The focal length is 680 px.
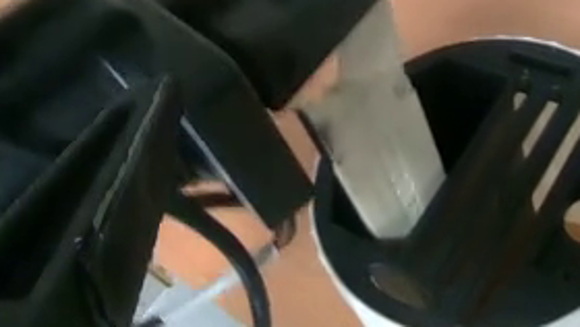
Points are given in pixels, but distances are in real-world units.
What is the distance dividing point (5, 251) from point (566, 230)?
228mm

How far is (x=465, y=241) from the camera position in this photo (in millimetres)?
276

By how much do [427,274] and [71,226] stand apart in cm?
19.7

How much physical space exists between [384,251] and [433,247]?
2.3cm

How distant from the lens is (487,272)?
0.887 ft

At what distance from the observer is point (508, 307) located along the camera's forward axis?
263mm

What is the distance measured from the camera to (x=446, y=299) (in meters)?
0.27

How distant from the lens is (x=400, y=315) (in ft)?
0.91

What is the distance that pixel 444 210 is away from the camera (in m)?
0.28

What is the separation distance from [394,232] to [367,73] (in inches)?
3.07

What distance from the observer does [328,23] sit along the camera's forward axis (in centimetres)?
21.8

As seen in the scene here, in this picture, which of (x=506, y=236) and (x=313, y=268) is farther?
(x=313, y=268)

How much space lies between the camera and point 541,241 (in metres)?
0.27

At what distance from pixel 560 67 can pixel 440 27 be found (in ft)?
1.11

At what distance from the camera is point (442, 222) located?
27.9 cm

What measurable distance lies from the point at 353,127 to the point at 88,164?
16.9cm

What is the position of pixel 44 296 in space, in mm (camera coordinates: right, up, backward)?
(-28, -16, -86)

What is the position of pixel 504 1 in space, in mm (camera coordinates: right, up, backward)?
(202, 153, -611)

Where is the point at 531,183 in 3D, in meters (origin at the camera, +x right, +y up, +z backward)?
(0.103, -0.009, -0.279)
